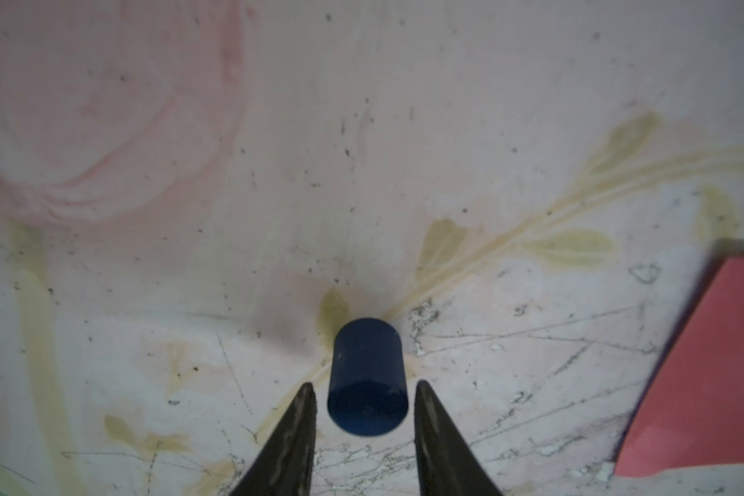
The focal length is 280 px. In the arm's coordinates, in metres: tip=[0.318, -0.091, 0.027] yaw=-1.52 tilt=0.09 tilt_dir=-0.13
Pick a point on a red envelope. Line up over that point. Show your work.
Red envelope: pixel (694, 404)
Spot straight below the gripper: (365, 398)
Offset right in the picture ≈ 0.134 m
Offset up in the picture ≈ -0.019 m
Picture right, in the arm's axes = (cos(yaw), sin(yaw)) = (cos(-1.52), sin(-1.52)) = (0.051, -0.999)
Picture up, in the arm's axes = (-sin(yaw), cos(yaw)) = (0.999, 0.051)
Move = offset right * picture right + offset up * picture up = 0.134 * (0.051, -0.999) + (-0.019) * (0.999, 0.051) = (-0.012, -0.135) m
Goal = tip + move = (0.318, -0.091) + (-0.012, -0.135) = (0.306, -0.226) m
Distance to move = sqrt((-0.012)^2 + (-0.135)^2) = 0.136 m
Already lined up (within 0.02 m)? 0.136 >= 0.02, so no
